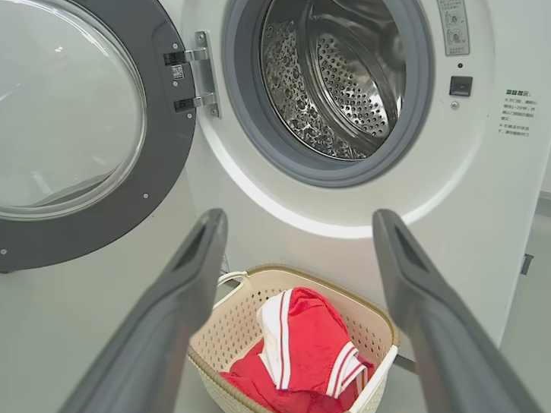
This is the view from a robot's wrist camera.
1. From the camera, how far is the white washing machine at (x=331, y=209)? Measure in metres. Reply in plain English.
0.565m, roughly.
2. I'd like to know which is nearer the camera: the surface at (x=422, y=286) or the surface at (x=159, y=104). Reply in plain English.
The surface at (x=422, y=286) is in front.
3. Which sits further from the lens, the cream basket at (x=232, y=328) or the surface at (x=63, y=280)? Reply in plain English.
The farther one is the surface at (x=63, y=280).
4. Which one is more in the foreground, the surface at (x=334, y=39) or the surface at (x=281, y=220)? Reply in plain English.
The surface at (x=281, y=220) is closest.
